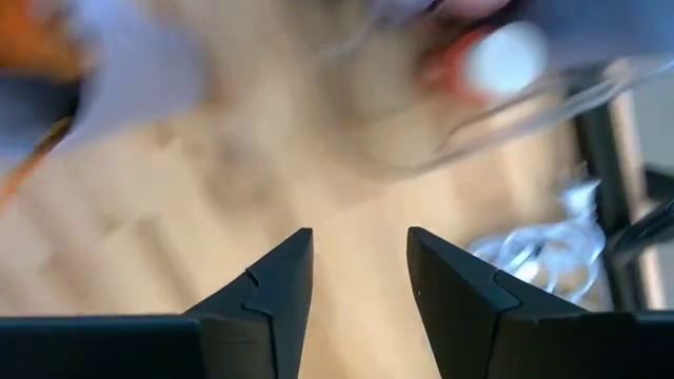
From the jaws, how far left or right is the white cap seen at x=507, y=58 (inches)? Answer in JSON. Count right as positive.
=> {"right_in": 2.4}
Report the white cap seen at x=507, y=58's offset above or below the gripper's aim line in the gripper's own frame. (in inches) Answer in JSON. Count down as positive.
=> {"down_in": -2.2}
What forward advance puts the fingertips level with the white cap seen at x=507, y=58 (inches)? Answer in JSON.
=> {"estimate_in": 2.2}
